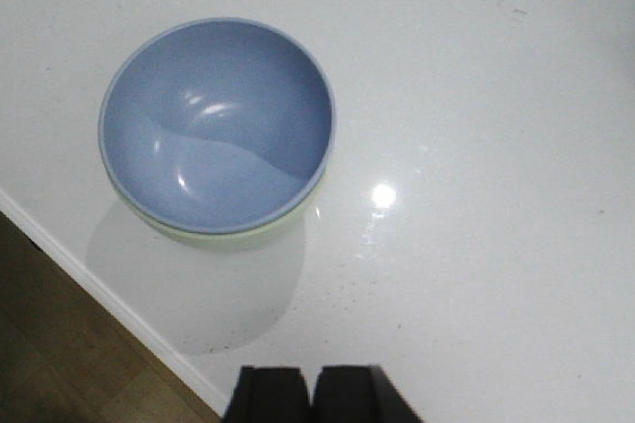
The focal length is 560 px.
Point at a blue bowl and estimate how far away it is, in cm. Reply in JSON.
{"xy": [217, 119], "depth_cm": 37.4}
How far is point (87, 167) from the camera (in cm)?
38.7
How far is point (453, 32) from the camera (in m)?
0.453
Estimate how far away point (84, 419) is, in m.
1.025
